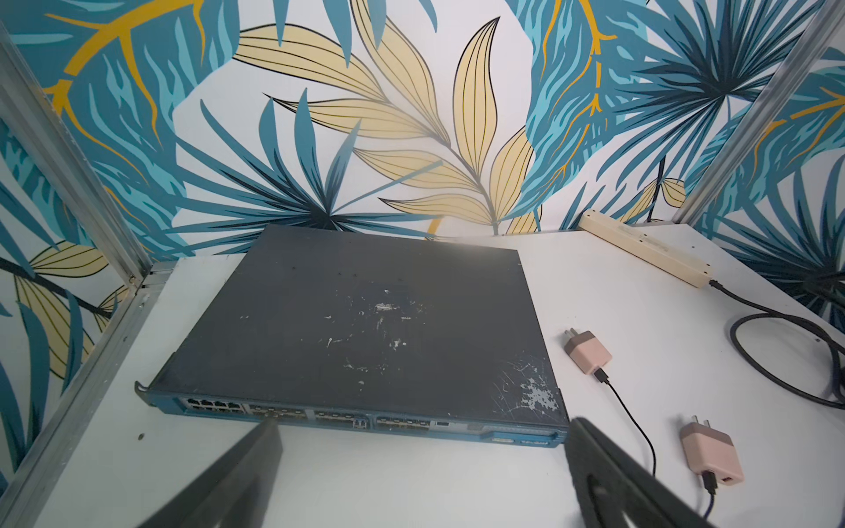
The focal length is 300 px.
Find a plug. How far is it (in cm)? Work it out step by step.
Location: (708, 446)
Endpoints: (687, 462), (732, 442)
Apparent span = √((732 - 687)² + (462 - 442)²) = 49 px
Real span ≈ 5.6 cm
Depth = focal length × real span / apparent span = 300 × 5.6 / 49 = 34.3 cm
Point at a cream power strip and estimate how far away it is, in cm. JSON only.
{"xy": [629, 239], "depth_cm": 61.6}
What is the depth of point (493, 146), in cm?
53.6
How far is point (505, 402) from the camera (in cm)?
32.5
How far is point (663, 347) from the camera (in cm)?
45.8
